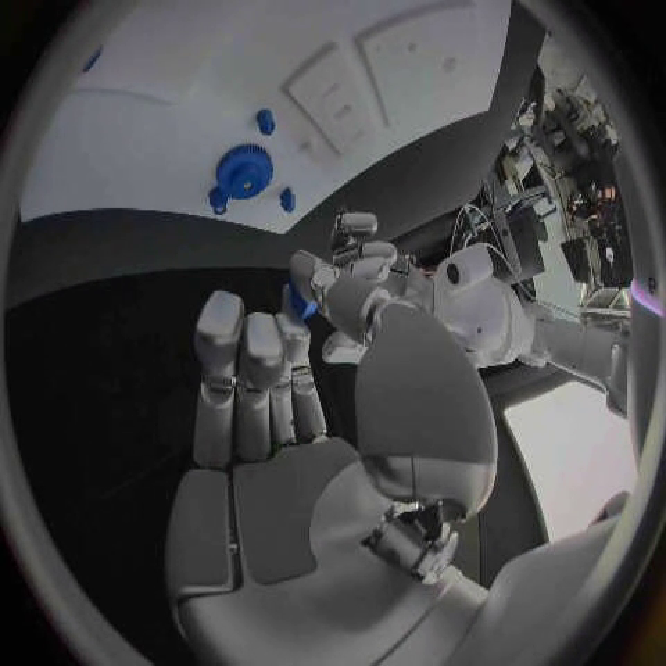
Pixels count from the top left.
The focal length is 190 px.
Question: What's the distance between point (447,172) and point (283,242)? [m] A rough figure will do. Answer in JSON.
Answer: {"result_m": 0.37}

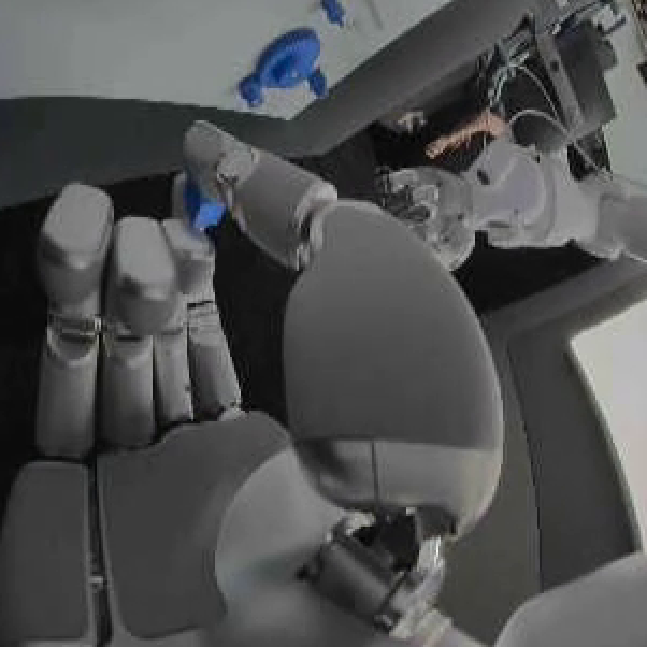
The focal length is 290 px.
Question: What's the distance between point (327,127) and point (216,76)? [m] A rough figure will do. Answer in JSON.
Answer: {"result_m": 0.43}

